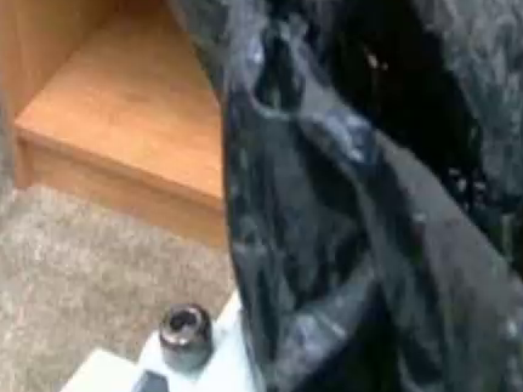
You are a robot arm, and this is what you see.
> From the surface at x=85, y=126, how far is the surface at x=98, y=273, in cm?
That's roughly 11.3 centimetres.
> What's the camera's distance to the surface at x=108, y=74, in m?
0.666 metres.
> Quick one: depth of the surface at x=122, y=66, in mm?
About 676 millimetres.
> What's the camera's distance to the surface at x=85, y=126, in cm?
Looks like 61.7 centimetres.
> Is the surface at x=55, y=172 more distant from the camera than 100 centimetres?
no
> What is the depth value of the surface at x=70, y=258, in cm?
61.3 centimetres from the camera.
